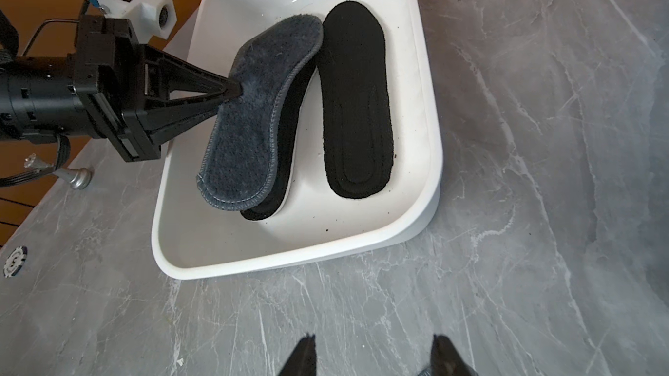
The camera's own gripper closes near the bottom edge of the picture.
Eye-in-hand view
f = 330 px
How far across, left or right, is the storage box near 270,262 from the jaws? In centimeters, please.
7.2 cm to the left
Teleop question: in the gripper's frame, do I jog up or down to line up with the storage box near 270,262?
Down
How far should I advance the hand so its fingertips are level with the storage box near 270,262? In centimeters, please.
About 11.1 cm
